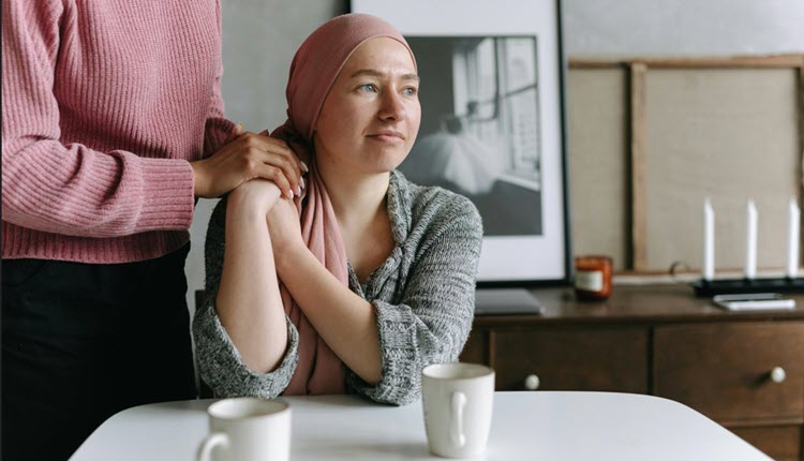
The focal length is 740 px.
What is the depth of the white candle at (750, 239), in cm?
196.7
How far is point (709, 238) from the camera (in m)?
1.972
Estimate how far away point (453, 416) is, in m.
0.729
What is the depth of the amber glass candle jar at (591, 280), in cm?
188.6
